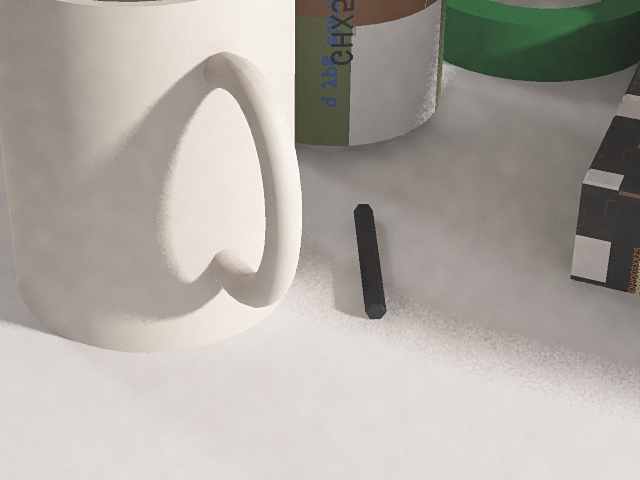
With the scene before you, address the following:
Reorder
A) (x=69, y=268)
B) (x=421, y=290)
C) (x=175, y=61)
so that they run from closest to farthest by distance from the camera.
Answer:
(x=175, y=61)
(x=69, y=268)
(x=421, y=290)

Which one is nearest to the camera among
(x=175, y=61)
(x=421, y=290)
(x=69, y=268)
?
(x=175, y=61)

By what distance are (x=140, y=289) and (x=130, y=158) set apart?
0.044m

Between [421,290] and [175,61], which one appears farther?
[421,290]

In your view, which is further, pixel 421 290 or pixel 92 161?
pixel 421 290

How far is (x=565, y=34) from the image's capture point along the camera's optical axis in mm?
603

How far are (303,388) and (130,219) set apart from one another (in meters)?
0.070

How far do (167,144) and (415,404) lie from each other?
0.337ft

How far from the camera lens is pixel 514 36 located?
0.605 metres

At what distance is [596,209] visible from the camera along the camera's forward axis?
48.8 cm

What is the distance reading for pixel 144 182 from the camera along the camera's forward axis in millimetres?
439

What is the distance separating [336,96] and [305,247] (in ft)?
0.201

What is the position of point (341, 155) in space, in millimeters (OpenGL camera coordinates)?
(8, 30, -567)

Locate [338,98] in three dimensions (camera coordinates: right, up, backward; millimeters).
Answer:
(6, 49, -550)

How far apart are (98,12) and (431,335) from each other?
5.71 inches

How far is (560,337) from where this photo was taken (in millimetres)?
481

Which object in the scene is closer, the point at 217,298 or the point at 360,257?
the point at 217,298

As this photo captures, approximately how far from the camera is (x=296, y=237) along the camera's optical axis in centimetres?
42.2

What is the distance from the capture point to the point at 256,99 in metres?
0.409

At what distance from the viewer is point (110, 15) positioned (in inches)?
16.16

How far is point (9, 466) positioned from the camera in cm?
43.1

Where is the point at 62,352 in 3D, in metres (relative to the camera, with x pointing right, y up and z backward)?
(-0.077, -0.033, -0.472)

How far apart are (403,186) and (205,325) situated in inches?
4.34
